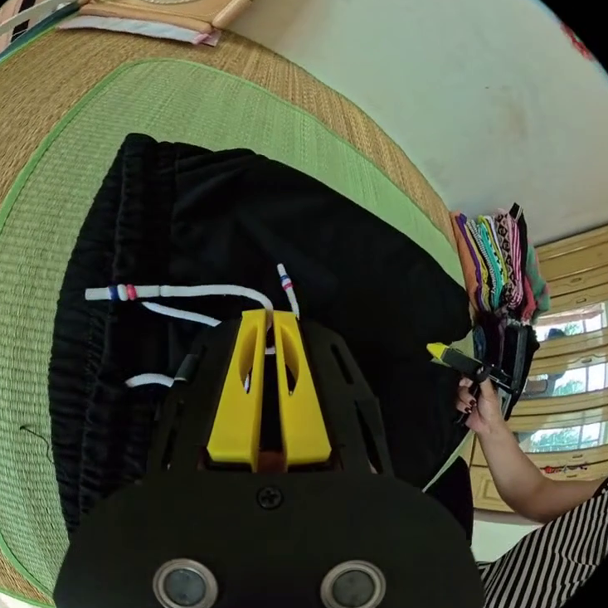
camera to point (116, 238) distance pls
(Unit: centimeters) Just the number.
12.4
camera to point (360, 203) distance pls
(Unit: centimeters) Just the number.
40.6
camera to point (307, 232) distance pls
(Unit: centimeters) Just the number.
27.2
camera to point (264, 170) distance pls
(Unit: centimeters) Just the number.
23.1
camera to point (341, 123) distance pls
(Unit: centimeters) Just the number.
47.1
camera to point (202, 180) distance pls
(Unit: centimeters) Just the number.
18.2
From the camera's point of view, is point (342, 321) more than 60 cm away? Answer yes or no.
no
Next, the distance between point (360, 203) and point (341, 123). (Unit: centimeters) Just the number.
25.9
